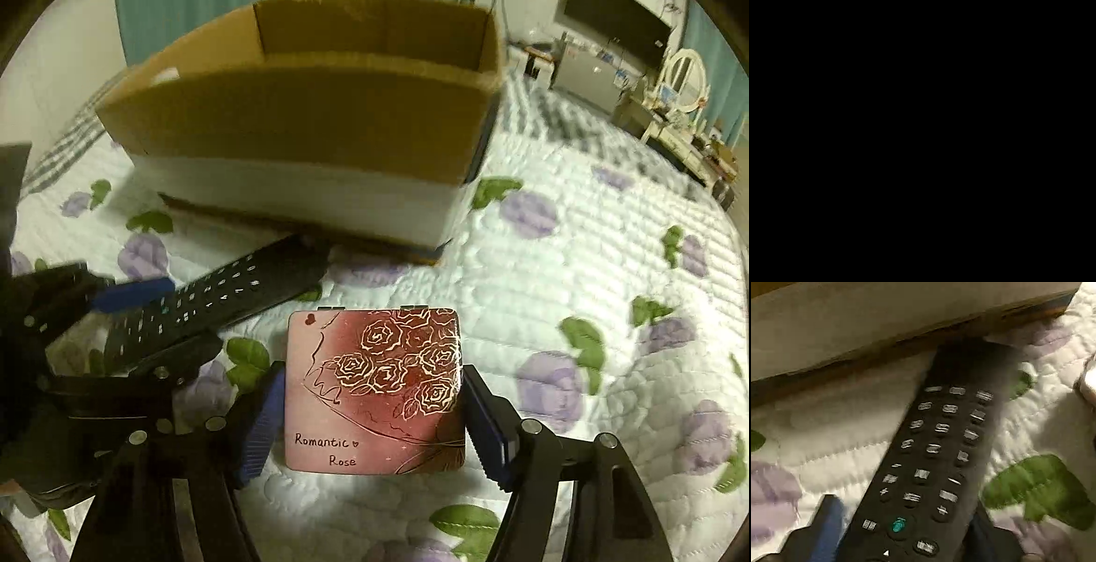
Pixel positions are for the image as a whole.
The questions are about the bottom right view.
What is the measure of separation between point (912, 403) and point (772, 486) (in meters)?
0.07

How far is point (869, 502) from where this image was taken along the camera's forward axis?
0.11m

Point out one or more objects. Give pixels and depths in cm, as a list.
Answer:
- black TV remote [913,513]: 10.8 cm

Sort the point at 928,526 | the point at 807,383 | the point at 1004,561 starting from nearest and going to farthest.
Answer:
the point at 1004,561 < the point at 928,526 < the point at 807,383

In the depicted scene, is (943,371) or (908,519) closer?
(908,519)

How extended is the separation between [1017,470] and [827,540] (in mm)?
78

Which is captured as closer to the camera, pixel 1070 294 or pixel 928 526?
pixel 928 526

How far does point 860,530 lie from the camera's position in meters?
0.11

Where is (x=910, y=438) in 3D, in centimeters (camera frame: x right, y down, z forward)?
(-0.5, 0.6, 12.5)

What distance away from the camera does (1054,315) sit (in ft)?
0.52

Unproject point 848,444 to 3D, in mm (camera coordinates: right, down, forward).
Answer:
(-31, 9, 127)

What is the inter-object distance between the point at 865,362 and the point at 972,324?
5.1cm

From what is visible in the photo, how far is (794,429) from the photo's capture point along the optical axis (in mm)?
128

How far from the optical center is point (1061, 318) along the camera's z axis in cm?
15.9

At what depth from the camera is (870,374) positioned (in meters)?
0.14

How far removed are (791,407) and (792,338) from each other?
0.04 meters

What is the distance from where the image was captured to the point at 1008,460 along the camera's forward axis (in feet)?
0.41

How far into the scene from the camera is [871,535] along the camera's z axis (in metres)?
0.11
